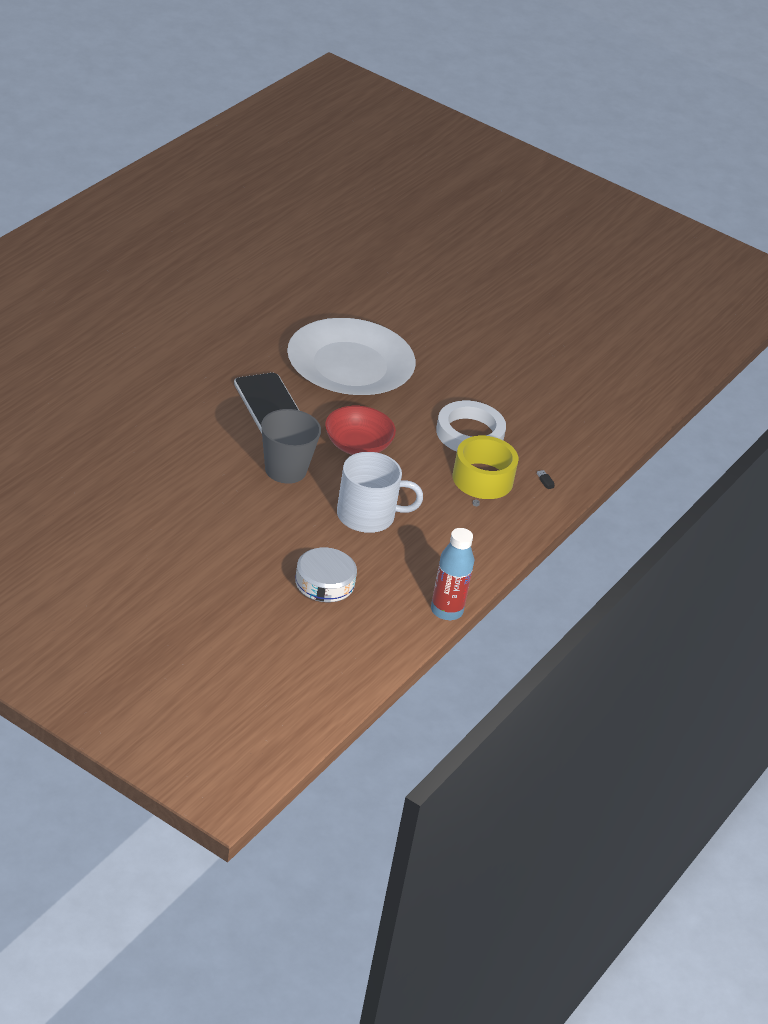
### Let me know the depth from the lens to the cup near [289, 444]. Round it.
10 ft.

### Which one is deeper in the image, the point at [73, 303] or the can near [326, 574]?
The point at [73, 303].

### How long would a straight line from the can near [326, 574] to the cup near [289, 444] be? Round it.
1 ft.

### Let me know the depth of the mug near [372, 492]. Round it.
10 ft.

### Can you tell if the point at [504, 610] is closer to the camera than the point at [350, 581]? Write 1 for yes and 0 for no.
0

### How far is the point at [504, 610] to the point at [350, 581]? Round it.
5 ft.

